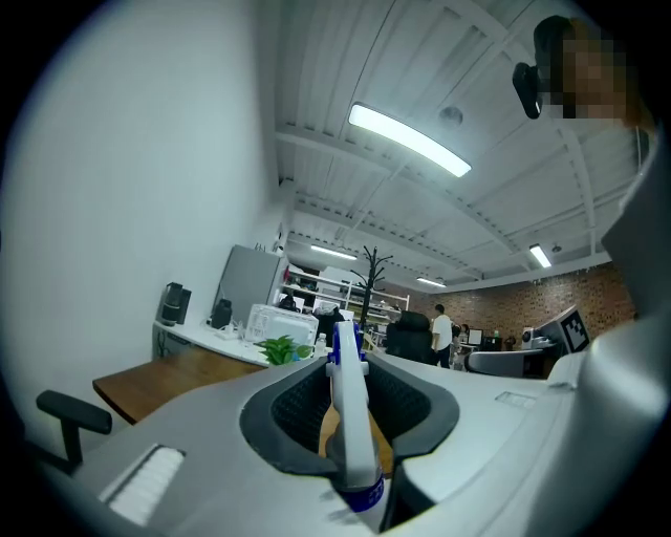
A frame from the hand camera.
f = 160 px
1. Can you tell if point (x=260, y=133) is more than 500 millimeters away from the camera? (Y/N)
Y
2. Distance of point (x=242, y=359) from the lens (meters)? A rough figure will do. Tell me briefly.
Measured from the camera, point (x=242, y=359) is 0.64 meters away.
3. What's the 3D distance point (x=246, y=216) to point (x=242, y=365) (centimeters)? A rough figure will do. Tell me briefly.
Going straight from point (x=246, y=216) to point (x=242, y=365) covers 142 centimeters.
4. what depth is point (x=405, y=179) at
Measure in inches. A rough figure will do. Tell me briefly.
From where the picture was taken, point (x=405, y=179) is about 62 inches away.
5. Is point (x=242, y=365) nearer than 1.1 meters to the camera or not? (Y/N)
Y
